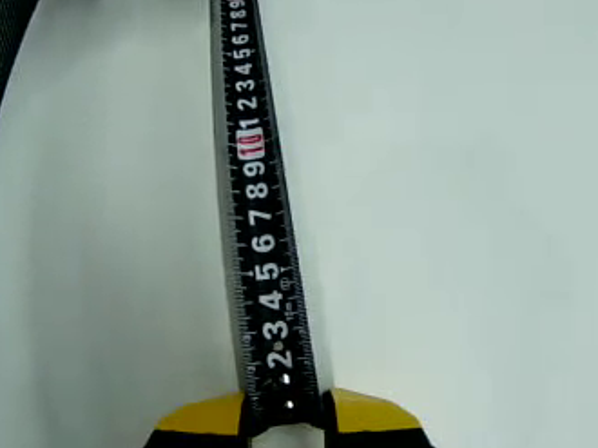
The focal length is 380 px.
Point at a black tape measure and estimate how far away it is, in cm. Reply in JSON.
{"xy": [267, 294], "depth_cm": 12.5}
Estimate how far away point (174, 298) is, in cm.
14.3
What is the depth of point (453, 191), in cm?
15.5
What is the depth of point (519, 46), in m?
0.185
